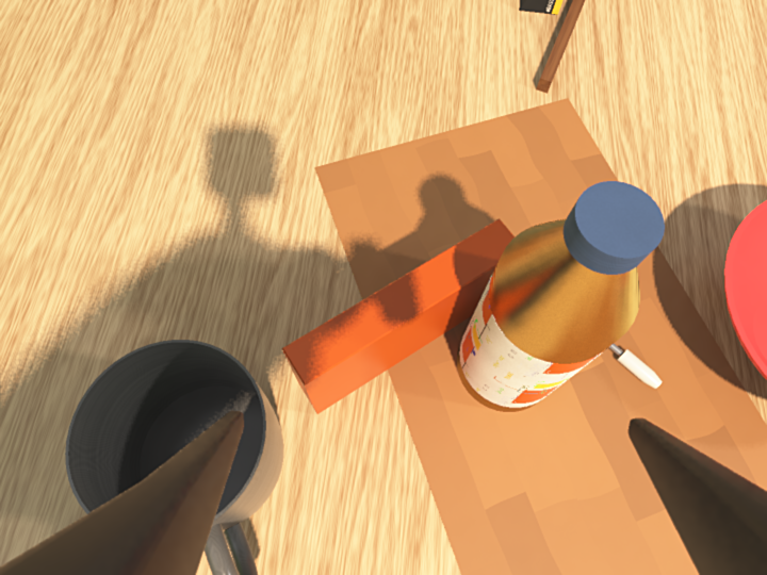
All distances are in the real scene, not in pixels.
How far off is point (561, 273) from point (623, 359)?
about 6.7 in
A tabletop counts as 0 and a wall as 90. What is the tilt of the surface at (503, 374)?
about 90°
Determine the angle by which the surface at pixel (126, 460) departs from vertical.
about 4°
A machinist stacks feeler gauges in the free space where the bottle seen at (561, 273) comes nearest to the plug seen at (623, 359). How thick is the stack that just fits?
about 1.2 in
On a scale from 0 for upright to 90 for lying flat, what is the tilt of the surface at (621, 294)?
about 26°
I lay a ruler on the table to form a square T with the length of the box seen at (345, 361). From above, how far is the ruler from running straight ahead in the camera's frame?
about 33°
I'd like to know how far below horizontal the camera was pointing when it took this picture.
about 66°
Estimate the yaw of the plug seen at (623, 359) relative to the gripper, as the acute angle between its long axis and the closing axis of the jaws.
about 44°
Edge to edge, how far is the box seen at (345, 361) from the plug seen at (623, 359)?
about 2.6 in
